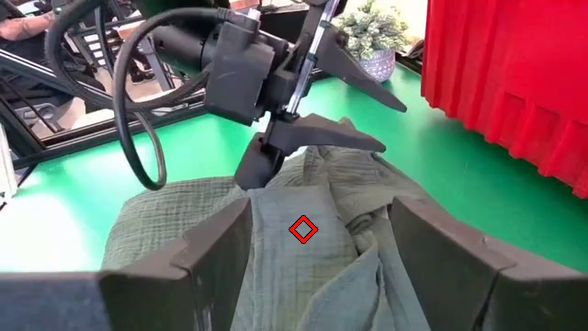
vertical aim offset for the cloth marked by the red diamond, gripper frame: down by 8 cm
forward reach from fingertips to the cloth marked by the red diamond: 12 cm
